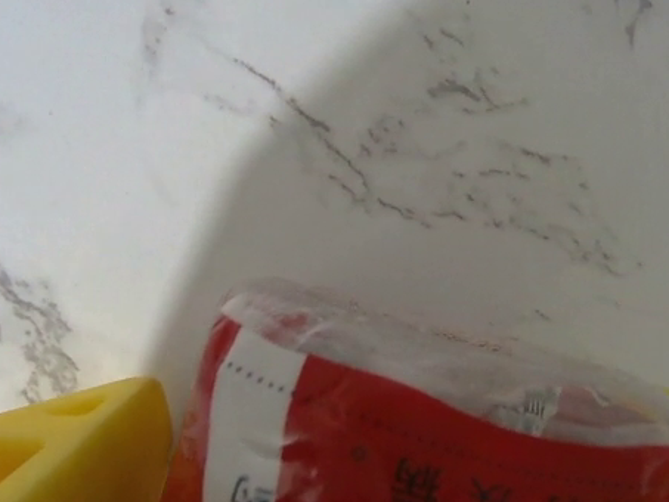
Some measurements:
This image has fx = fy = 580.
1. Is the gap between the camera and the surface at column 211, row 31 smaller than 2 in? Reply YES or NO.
NO
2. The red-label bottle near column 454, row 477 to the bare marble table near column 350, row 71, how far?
Straight line: 2.9 in.
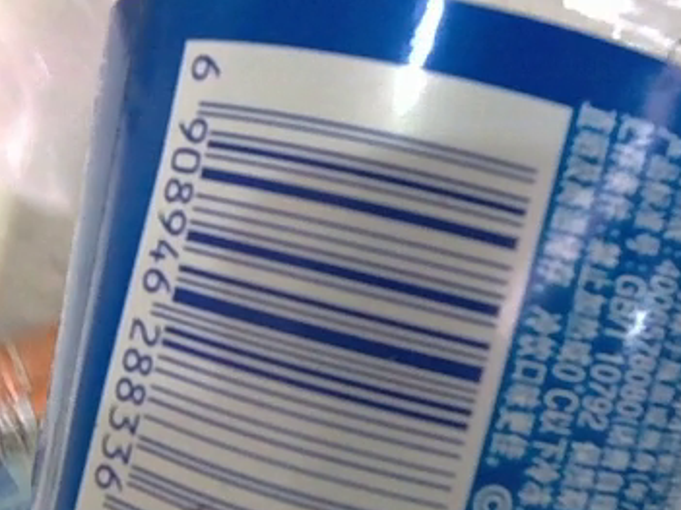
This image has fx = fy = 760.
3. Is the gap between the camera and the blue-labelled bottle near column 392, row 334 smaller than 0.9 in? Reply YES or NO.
NO
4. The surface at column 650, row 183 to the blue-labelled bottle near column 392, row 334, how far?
Straight line: 0.8 in.
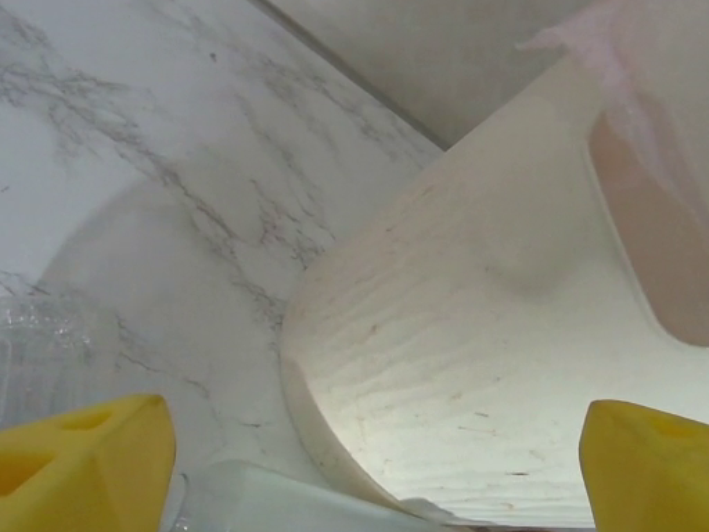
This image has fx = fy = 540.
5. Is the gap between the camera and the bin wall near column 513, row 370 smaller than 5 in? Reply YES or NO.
NO
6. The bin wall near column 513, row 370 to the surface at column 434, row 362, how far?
Straight line: 1.7 in.
